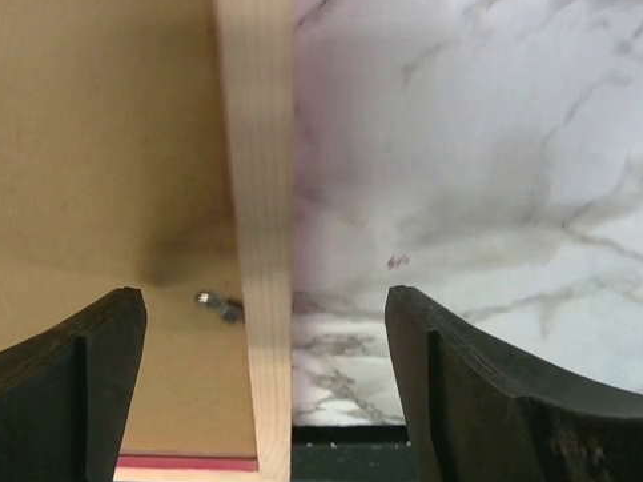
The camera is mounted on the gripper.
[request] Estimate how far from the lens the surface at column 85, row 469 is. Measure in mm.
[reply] 103
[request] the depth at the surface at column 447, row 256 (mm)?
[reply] 170
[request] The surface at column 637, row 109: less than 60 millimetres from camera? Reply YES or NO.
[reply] NO.
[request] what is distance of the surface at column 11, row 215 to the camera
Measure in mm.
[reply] 147
